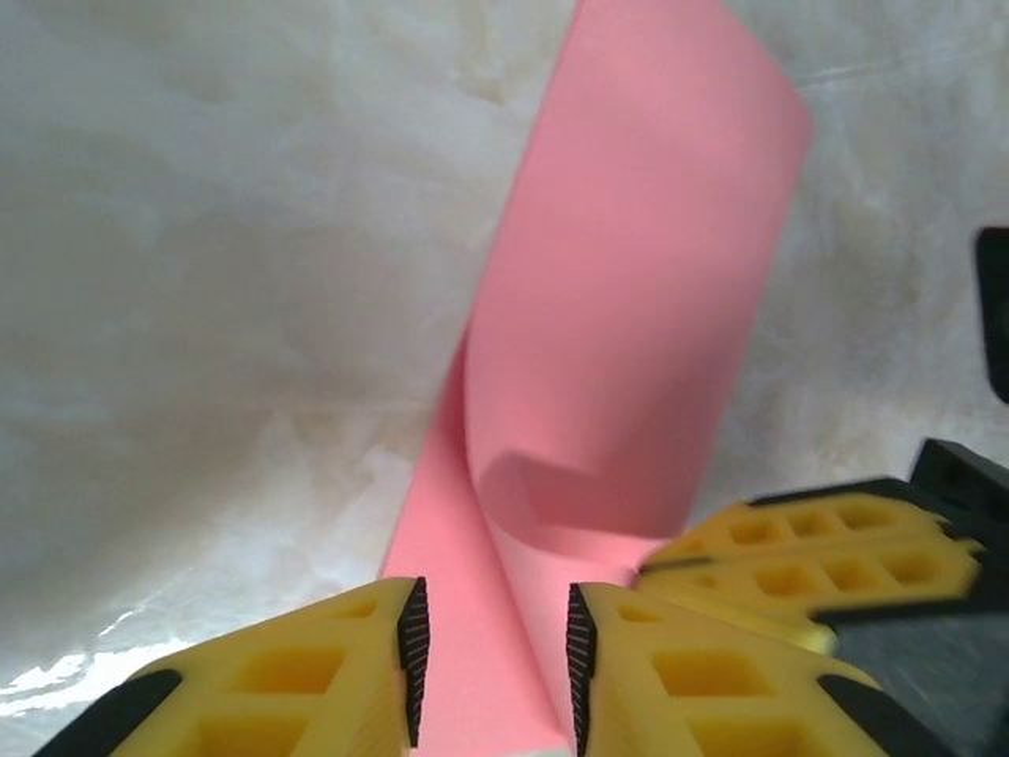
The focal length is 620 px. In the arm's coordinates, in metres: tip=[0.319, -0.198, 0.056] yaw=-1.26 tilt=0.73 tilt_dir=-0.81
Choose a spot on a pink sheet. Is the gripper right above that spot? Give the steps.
Pink sheet: pixel (593, 371)
Where the gripper would land: (368, 526)
Gap right in the image ≈ 0.062 m
Gap up in the image ≈ 0.027 m
Image right, in the arm's axes = (cos(yaw), sin(yaw)) = (cos(-1.26), sin(-1.26)) = (0.306, -0.952)
Image up, in the arm's axes = (-sin(yaw), cos(yaw)) = (0.952, 0.306)
Move = gap right × image right + gap up × image up = 0.062 × (0.306, -0.952) + 0.027 × (0.952, 0.306) = (0.045, -0.051) m
Target = tip + move = (0.319, -0.198) + (0.045, -0.051) = (0.364, -0.249) m
Distance to move = √(0.045² + (-0.051)²) = 0.068 m
Lined up (within 0.02 m)? 0.068 ≥ 0.02, so no
